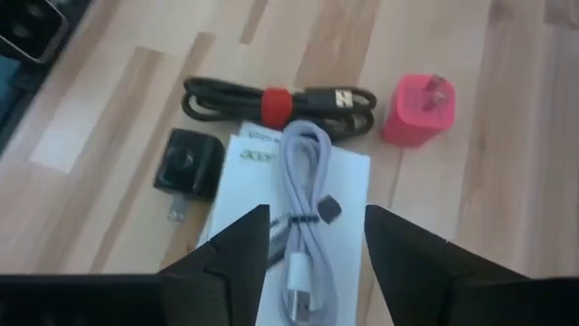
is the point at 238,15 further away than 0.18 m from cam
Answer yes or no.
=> Yes.
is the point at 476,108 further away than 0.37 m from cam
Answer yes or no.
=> No.
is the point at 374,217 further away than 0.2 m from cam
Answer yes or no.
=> No.
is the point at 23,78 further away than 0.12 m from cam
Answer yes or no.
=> Yes.
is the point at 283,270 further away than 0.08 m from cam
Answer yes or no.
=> Yes.
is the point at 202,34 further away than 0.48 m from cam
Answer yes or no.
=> No.
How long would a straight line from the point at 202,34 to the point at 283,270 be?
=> Best guess: 0.195 m.
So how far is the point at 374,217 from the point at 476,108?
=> About 0.175 m, straight-line.
